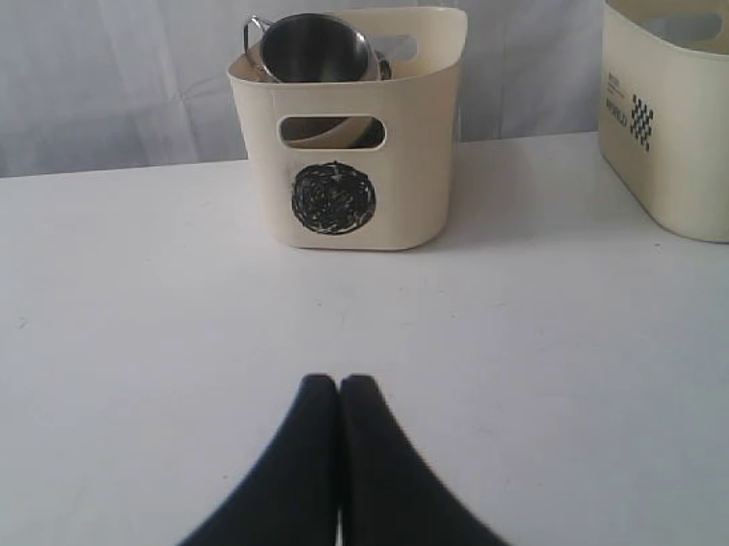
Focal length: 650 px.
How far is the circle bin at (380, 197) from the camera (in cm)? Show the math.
Real span: about 15.8 cm
Edges: (241, 124), (453, 130)
Apparent span = sqrt((453 - 241)^2 + (130 - 124)^2) = 212 px
Depth = focal length * real span / apparent span = 650 * 15.8 / 212 = 48.4 cm
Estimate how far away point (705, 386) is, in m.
0.369
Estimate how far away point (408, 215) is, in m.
0.502
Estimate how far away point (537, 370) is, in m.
0.391
